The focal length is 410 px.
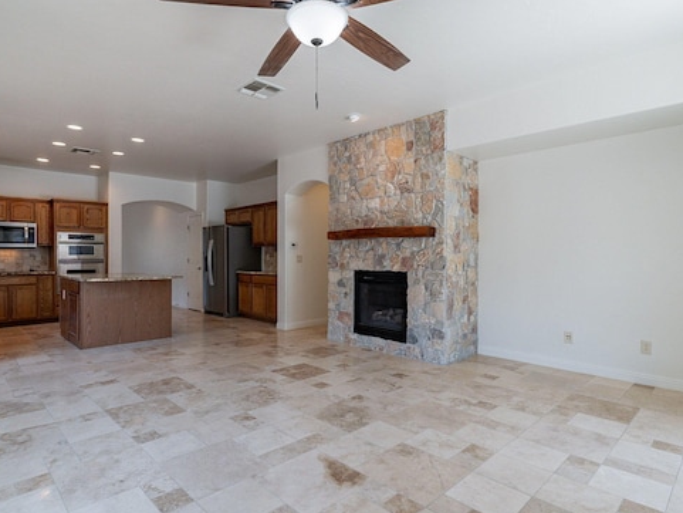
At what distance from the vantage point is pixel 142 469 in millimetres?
2242

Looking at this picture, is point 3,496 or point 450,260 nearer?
point 3,496

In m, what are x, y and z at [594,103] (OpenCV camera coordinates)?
(2.09, -1.27, 3.49)

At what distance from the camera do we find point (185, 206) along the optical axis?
8.45m

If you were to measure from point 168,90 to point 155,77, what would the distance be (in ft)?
0.90

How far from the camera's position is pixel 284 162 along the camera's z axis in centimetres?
643

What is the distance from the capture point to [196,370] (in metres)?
4.16

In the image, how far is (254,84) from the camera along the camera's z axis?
3675 millimetres

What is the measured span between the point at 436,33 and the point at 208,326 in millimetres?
5653

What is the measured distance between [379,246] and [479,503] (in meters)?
3.31

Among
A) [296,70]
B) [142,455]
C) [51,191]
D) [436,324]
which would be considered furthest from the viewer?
[51,191]

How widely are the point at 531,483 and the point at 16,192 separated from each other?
28.1 feet

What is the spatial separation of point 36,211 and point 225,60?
5.81 meters

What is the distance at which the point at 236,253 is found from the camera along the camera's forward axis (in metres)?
7.95

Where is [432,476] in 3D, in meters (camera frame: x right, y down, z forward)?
(0.49, 1.20, 2.26)

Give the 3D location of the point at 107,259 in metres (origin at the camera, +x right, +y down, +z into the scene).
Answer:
(-4.37, 0.06, 7.43)

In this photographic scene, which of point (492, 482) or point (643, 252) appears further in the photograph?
point (643, 252)

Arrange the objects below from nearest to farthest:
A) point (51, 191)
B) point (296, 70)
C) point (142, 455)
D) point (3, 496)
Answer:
point (3, 496) → point (142, 455) → point (296, 70) → point (51, 191)

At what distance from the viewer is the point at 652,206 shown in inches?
154

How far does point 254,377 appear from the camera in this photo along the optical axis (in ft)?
13.0

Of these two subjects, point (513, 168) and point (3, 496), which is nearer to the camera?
point (3, 496)

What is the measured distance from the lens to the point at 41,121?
4.56m

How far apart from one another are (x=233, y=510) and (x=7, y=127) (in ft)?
17.4
